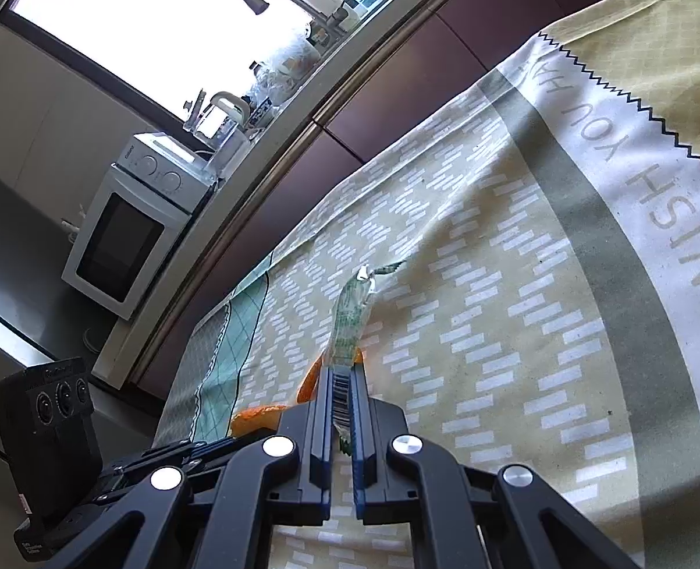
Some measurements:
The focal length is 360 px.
Between point column 154, row 336 and point column 114, row 135, what's the distance?
A: 142.3 centimeters B: 75.9 centimeters
Answer: B: 75.9 centimeters
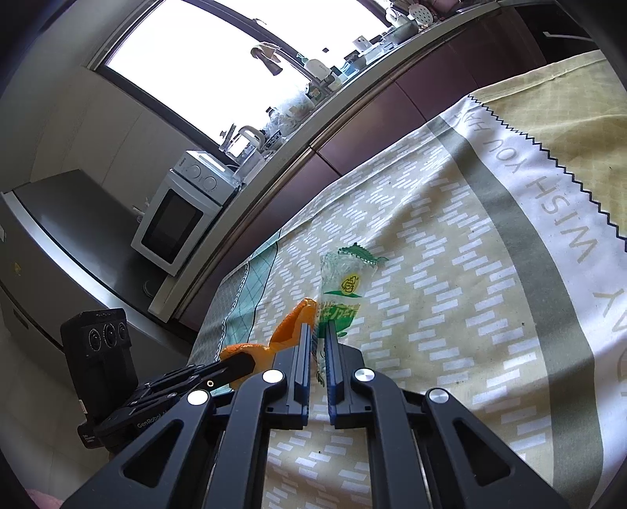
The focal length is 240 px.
Between point column 267, row 470 and point column 331, row 120, what's the distance?
A: 602.3 centimeters B: 294.1 centimeters C: 143.6 centimeters D: 70.1 centimeters
Answer: D: 70.1 centimeters
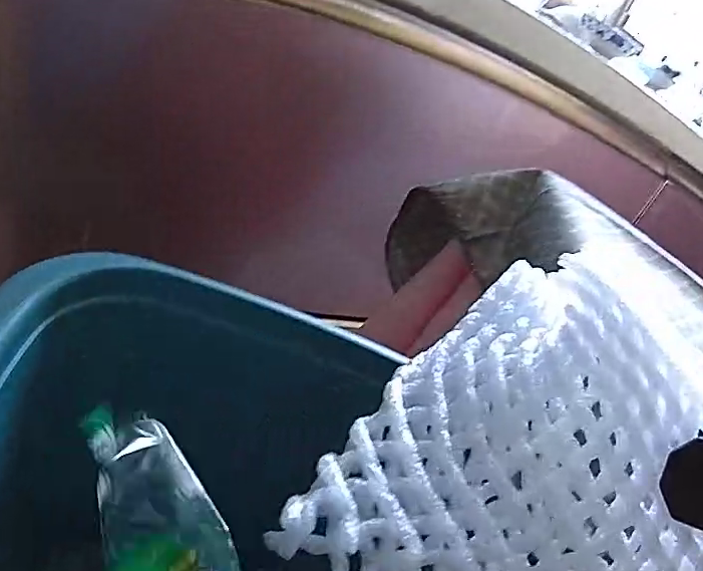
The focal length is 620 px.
Between point column 144, row 284 and point column 141, row 512, what's the distance?
A: 21.8 centimeters B: 10.3 centimeters
Answer: B: 10.3 centimeters
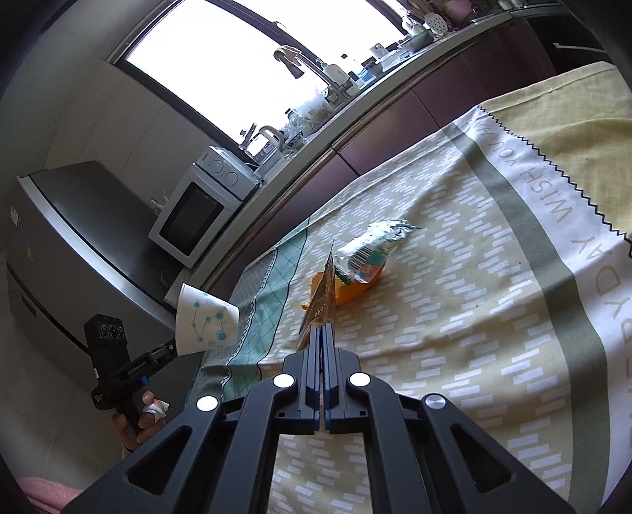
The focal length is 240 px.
Between point column 162, row 165 and point column 369, row 355, what's the distance?
A: 230.9 centimeters B: 680.0 centimeters C: 134.6 centimeters D: 396.3 centimeters
Answer: C: 134.6 centimeters
